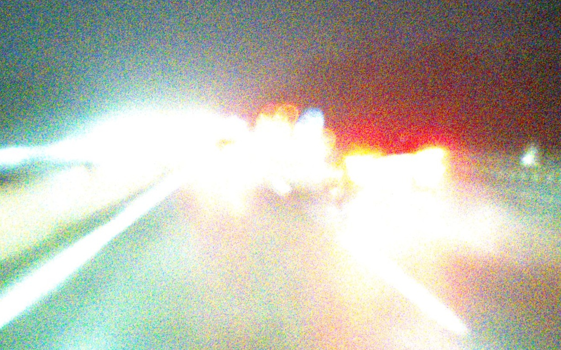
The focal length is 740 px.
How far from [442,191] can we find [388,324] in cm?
709

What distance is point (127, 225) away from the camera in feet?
45.2

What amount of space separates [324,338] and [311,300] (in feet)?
4.54

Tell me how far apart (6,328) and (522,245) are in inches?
311

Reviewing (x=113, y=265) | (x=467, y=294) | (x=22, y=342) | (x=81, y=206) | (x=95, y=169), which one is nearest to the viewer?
(x=22, y=342)

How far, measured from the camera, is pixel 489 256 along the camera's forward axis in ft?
34.0

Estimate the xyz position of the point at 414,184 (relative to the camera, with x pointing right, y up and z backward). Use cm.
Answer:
(235, -16, -1317)

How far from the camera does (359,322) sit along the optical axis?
21.6 feet

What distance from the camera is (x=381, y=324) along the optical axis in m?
6.43

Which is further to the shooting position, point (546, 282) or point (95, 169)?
point (95, 169)

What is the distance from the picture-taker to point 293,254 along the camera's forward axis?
1028 cm

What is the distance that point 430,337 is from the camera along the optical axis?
20.3 ft

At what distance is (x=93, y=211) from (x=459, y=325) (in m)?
10.5

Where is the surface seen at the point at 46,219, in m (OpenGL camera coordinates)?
(-3.91, -0.71, -12.28)

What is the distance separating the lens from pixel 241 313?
6858 mm

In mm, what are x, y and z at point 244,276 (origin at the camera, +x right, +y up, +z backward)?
(-422, -1120, -8660)

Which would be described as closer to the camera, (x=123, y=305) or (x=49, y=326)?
(x=49, y=326)

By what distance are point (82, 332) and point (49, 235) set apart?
19.8 feet

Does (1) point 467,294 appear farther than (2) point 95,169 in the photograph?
No

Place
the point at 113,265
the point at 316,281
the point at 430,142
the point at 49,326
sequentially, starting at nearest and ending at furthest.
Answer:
the point at 49,326 → the point at 316,281 → the point at 113,265 → the point at 430,142

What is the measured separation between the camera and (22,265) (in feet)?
29.5

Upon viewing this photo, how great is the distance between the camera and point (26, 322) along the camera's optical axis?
21.0 feet

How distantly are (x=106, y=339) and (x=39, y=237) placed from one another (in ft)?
18.6
